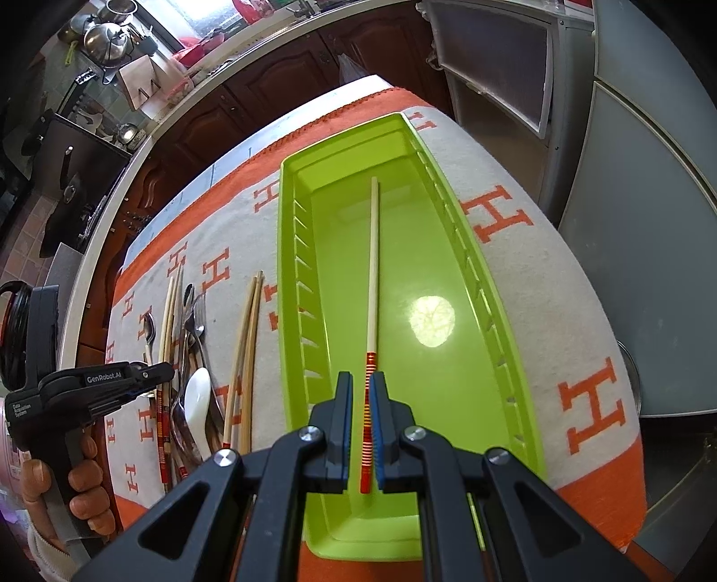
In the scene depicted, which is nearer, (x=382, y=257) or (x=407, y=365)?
(x=407, y=365)

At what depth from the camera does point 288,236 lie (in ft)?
0.619

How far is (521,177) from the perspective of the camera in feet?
2.129

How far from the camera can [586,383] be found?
117mm

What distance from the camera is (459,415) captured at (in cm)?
14.0

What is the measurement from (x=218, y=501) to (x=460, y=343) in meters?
0.145

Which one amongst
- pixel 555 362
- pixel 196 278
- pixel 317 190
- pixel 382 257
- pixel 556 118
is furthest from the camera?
pixel 556 118

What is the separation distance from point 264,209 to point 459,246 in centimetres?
21.6

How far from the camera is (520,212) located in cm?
16.9

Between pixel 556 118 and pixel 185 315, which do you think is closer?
pixel 185 315

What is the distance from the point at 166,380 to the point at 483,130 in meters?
1.061

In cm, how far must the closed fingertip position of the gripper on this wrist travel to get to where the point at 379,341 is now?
4.9

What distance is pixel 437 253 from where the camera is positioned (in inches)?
7.10

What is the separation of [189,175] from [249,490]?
119.8cm

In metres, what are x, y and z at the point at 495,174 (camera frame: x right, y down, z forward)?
(0.113, -0.111, 0.187)

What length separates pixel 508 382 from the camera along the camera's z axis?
0.388 ft

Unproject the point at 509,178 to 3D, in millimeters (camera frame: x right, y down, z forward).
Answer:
(126, -109, 186)

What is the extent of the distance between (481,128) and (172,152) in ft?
3.820

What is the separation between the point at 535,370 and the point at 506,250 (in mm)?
82

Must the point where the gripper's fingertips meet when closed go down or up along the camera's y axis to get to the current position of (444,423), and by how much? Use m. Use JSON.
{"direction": "down", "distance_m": 0.029}

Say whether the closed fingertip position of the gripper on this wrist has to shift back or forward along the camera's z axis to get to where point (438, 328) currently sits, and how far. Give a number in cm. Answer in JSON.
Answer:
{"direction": "forward", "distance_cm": 3.4}

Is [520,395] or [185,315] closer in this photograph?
[520,395]

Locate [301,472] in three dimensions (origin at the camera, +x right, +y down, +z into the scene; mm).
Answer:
(-16, 45, 64)

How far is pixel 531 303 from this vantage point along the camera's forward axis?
0.147 metres

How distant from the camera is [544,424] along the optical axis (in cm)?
12.0

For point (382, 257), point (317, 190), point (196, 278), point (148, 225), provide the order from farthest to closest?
point (148, 225), point (196, 278), point (317, 190), point (382, 257)

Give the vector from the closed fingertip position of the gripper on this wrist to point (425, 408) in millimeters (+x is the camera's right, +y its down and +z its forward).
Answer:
(37, 22, 20)
